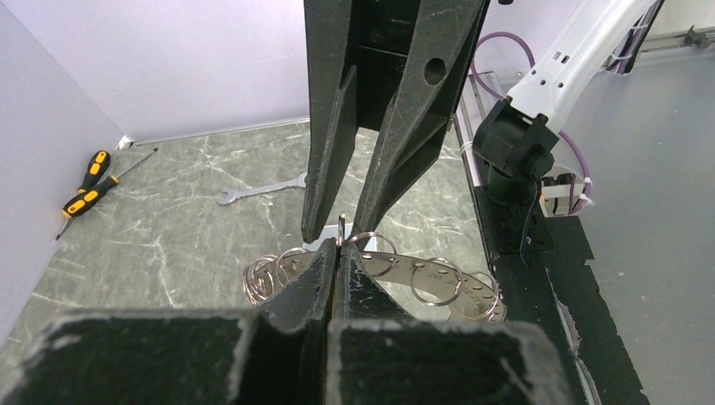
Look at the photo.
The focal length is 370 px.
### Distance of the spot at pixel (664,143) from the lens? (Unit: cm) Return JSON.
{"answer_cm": 53.5}

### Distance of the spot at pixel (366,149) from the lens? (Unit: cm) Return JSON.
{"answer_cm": 64.0}

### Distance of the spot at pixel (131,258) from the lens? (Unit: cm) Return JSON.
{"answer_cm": 58.7}

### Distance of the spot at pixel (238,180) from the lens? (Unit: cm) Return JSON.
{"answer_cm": 65.0}

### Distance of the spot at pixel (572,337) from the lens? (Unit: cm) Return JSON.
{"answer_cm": 40.1}

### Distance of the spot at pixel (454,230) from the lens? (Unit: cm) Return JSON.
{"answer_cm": 51.3}

